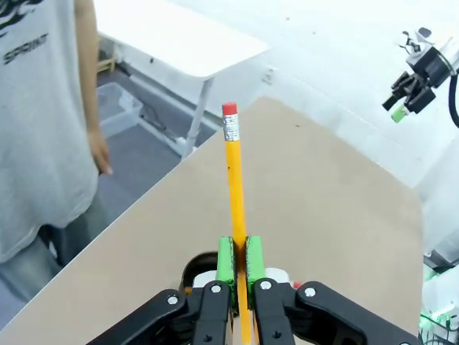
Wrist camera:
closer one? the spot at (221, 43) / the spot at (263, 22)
spot at (221, 43)

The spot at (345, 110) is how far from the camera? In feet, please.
5.5

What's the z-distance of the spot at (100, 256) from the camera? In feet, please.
1.2

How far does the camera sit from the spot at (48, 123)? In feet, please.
1.2

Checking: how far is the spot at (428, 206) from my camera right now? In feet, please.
5.5

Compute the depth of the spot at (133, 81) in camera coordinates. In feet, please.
7.4

